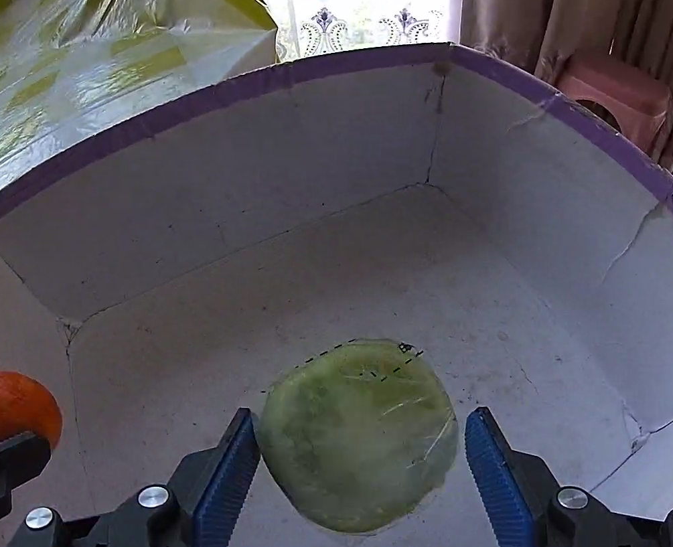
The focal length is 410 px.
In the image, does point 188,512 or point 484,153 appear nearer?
point 188,512

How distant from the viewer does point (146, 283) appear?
0.822ft

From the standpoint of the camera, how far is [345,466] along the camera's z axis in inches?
3.73

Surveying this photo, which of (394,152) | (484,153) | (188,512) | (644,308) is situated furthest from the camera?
(394,152)

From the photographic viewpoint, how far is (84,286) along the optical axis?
8.88 inches

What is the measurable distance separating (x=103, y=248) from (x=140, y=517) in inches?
7.55

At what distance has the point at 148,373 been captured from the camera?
0.22m

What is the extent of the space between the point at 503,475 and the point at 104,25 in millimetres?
501

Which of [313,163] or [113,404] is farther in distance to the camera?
[313,163]

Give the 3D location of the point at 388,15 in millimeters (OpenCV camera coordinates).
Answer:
(117, -652, 885)

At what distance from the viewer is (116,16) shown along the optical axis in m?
0.32

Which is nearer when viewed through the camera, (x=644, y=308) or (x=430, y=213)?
(x=644, y=308)

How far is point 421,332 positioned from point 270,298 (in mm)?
92

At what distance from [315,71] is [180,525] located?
0.21 m

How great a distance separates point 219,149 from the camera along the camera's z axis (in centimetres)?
21.5

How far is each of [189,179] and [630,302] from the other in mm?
247

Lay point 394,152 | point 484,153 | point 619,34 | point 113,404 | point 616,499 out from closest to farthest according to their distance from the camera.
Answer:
point 616,499, point 113,404, point 484,153, point 394,152, point 619,34

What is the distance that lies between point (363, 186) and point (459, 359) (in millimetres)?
136

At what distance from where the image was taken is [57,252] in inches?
7.82

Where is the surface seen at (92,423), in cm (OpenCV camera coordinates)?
(-14.5, 8.3, 19.9)

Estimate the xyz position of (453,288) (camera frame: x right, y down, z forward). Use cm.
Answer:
(7.1, 0.9, 24.3)

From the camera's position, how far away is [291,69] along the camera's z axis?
0.20 meters

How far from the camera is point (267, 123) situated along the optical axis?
218 mm
